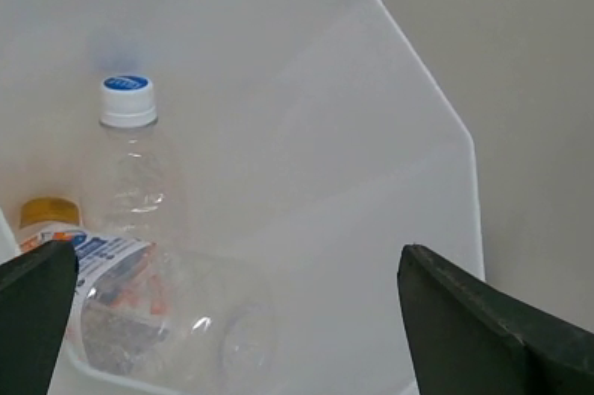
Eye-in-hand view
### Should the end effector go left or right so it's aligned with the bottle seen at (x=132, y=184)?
I'd say left.

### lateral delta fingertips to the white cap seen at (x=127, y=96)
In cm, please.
Approximately 6.5 centimeters left.

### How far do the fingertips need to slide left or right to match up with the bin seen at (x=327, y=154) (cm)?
Roughly 4.5 centimeters right for the bin seen at (x=327, y=154).

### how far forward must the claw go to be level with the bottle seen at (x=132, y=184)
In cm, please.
About 13.4 centimeters, forward only.

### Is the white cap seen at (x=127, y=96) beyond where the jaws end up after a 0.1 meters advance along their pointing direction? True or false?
true

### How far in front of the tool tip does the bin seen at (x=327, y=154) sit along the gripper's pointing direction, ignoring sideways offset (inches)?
5.6 inches ahead.

